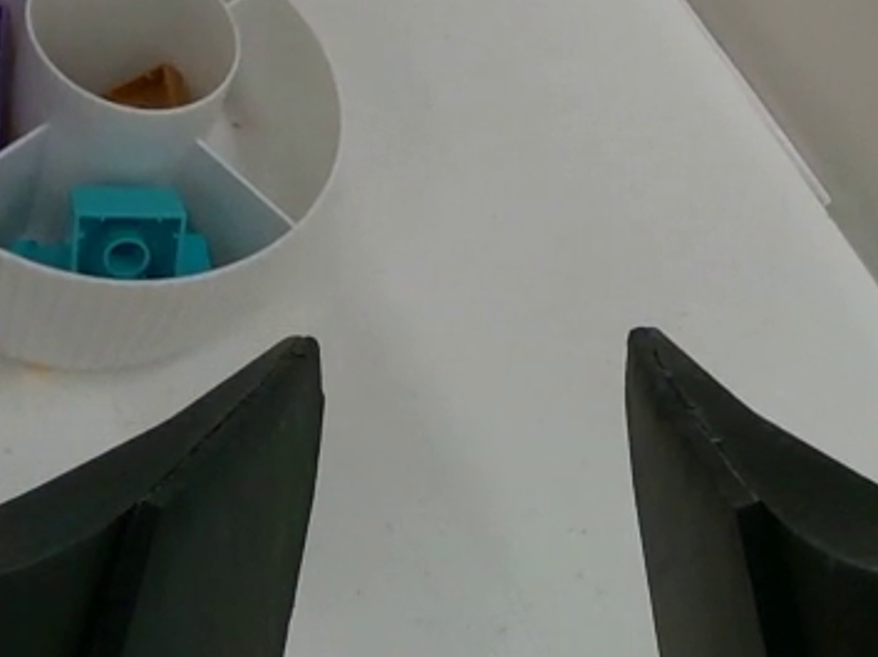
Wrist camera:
Is the teal brick at (120, 229) still farther away than 5.2 centimeters along the line the tool tip is pointing? Answer yes or no. Yes
Give the horizontal offset in the image from the fingertips to the teal brick at (120, 229). Tell me briefly. I'd say 11.0 centimeters to the left.
